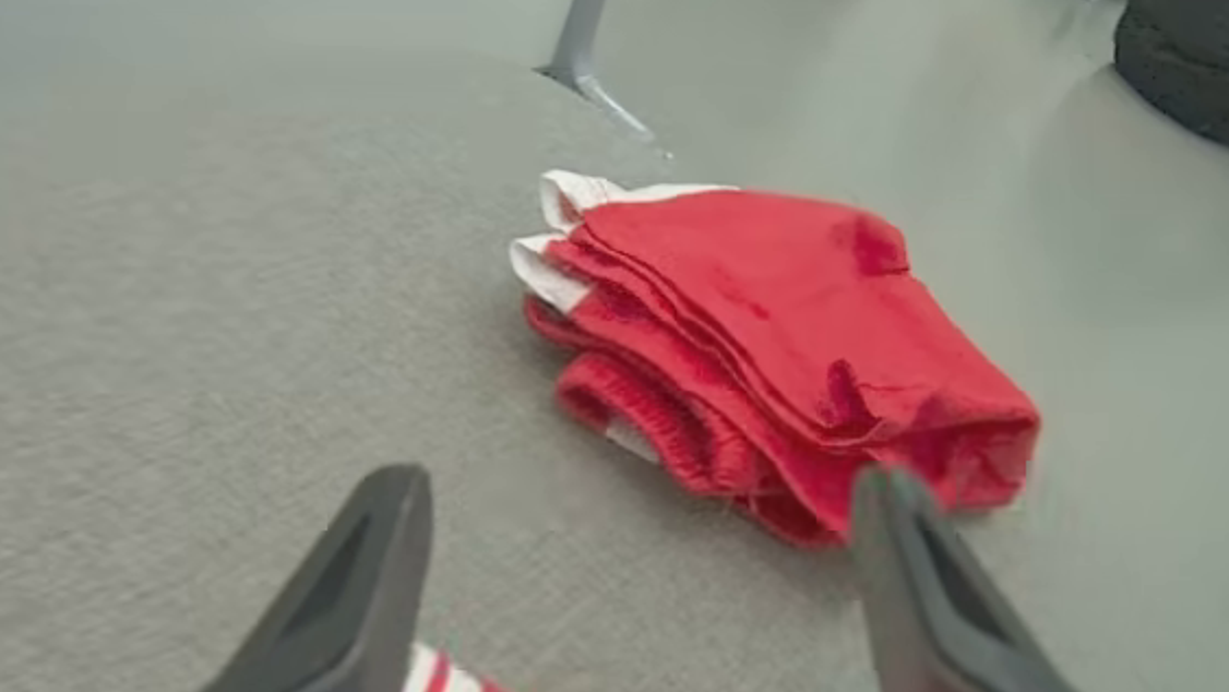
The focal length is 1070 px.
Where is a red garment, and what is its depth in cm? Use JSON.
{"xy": [756, 332], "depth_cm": 30.7}
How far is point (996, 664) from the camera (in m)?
0.083
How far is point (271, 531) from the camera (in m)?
0.250
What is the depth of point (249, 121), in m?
0.364
